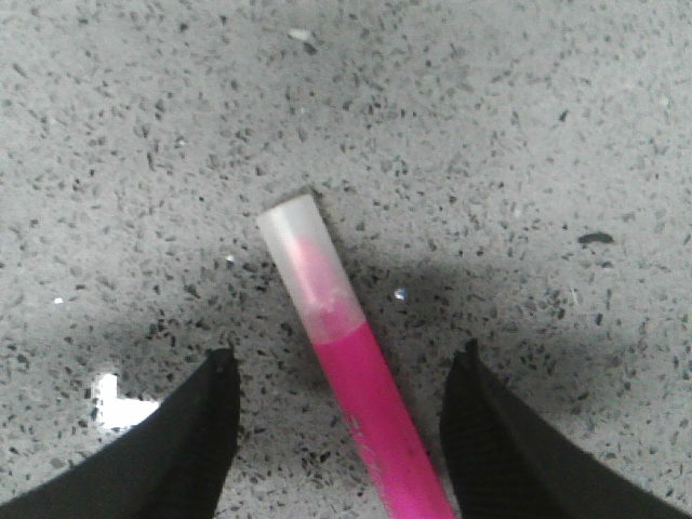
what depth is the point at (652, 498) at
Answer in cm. 6.8 centimetres
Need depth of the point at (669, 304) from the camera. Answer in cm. 14.7 centimetres
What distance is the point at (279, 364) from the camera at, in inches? 5.6 inches
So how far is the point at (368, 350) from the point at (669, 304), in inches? 3.3 inches
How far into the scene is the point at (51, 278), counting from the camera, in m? 0.137 metres
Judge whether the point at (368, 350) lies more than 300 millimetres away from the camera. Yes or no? No
